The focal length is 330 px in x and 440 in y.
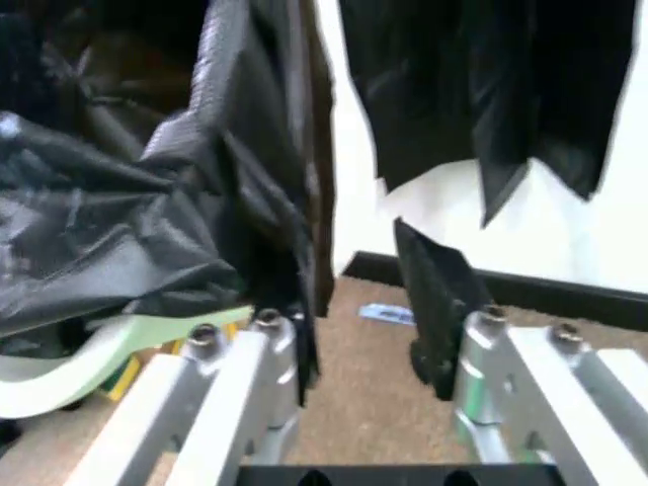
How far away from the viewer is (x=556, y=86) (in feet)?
1.058

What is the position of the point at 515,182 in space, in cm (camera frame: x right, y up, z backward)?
(23.2, 5.6, -38.3)

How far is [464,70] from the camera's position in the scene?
353 mm

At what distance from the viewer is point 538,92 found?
13.61 inches

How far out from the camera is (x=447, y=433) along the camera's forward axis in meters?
0.442

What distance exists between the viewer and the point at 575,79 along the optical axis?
0.994ft

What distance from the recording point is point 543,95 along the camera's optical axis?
1.121 ft

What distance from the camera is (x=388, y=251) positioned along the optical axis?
60.0 centimetres

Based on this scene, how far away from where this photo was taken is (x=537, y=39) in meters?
0.314
